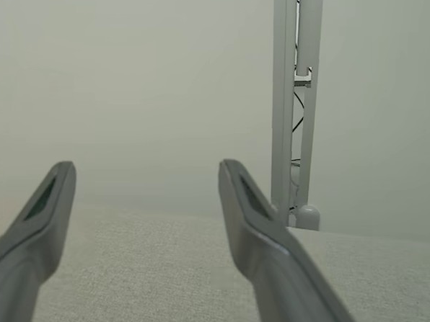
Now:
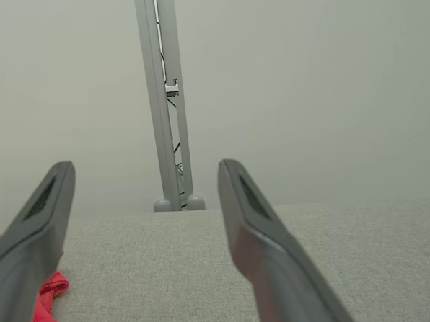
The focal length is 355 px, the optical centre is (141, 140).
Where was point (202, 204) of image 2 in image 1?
[316, 218]
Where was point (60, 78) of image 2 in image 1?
[172, 56]
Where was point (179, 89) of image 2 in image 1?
[312, 80]
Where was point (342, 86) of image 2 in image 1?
out of view
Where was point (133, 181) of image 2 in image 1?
hidden
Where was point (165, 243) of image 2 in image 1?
hidden
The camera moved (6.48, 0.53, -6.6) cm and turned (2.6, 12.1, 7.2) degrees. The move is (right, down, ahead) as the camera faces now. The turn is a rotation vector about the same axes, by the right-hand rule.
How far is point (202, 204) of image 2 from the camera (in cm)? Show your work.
Same point in image 1: (316, 218)
Lens distortion: small
Without the rotation = (316, 218) rotated by (-2.6, -12.1, -7.2) degrees = (240, 212)
Disparity in x = 240 - 202 = 38 px
Pixels from centre = 240 - 141 = 99 px
Depth = (focal length · move right - pixels from centre · move ahead) / disparity = (355 · 6.48 - 99 · (-6.6)) / 38 = (2300.4 - (-653.4)) / 38 = 2953.8 / 38 = 77.7 cm
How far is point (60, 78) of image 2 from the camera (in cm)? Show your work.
Same point in image 1: (172, 56)
Lens distortion: small
Without the rotation = (172, 56) rotated by (-2.6, -12.1, -7.2) degrees = (87, 74)
Disparity in x = 87 - 60 = 27 px
Pixels from centre = 87 - 141 = -54 px
Depth = (focal length · move right - pixels from centre · move ahead) / disparity = (355 · 6.48 - (-54) · (-6.6)) / 27 = (2300.4 - 356.4) / 27 = 1944 / 27 = 72.0 cm
